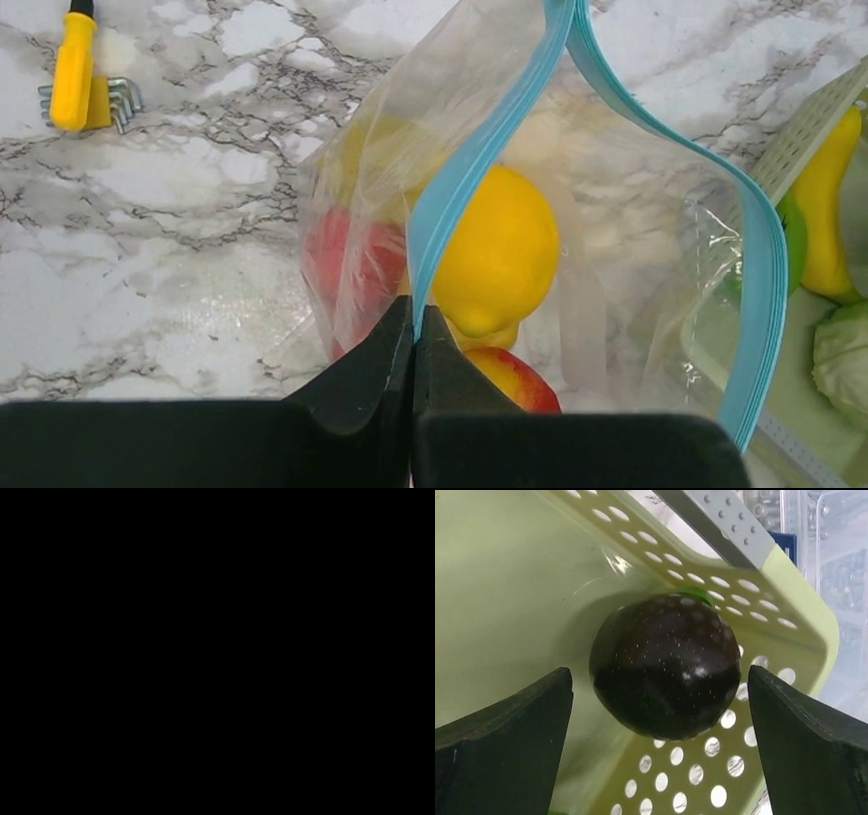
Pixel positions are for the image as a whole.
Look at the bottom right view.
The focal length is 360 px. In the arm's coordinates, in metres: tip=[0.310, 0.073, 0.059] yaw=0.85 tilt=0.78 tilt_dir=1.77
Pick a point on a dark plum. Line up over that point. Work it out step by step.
Dark plum: pixel (664, 665)
Where the gripper would land: (659, 676)
Gap right in the picture: about -0.004 m
Gap up in the picture: about 0.009 m
Picture right, in the arm's axes = (cos(yaw), sin(yaw)) = (cos(0.85), sin(0.85)) = (0.660, 0.751)
Picture up, in the arm's axes = (-sin(yaw), cos(yaw)) = (-0.751, 0.660)
Move = gap right * picture right + gap up * picture up = -0.004 * (0.660, 0.751) + 0.009 * (-0.751, 0.660) = (-0.009, 0.003) m
Goal = tip + move = (0.310, 0.073) + (-0.009, 0.003) = (0.301, 0.076) m
Length of the move = sqrt((-0.009)^2 + 0.003^2) = 0.009 m
Lined up before the move (within 0.02 m)? 0.009 < 0.02, so yes
